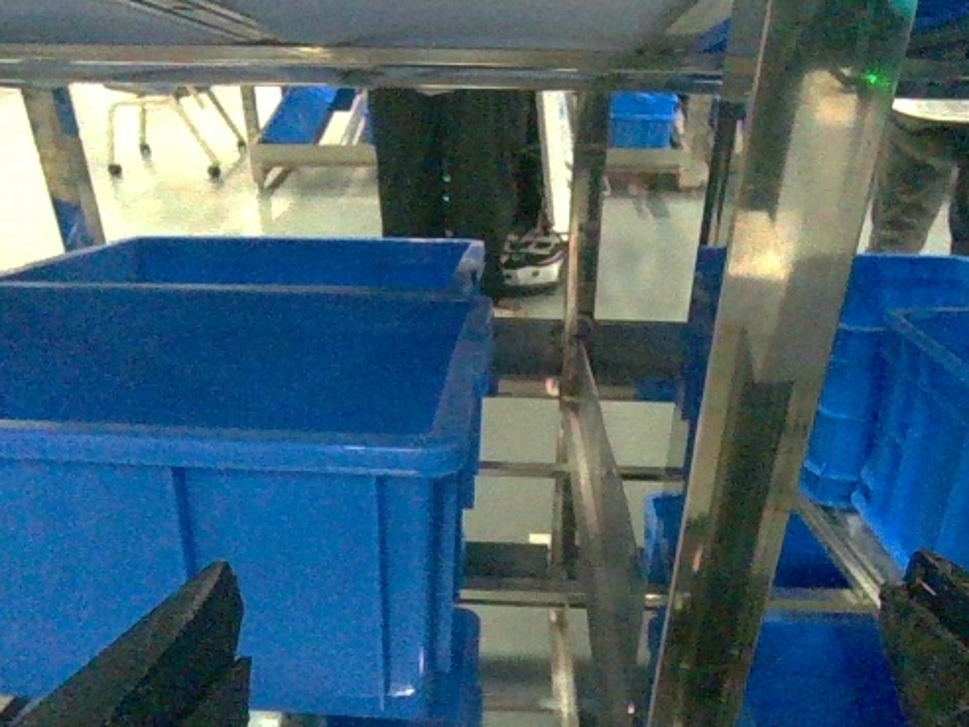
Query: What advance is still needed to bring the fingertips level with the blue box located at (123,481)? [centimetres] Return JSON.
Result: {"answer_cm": 23.7}
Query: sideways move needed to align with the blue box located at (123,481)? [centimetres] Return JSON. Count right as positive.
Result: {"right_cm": -19.2}
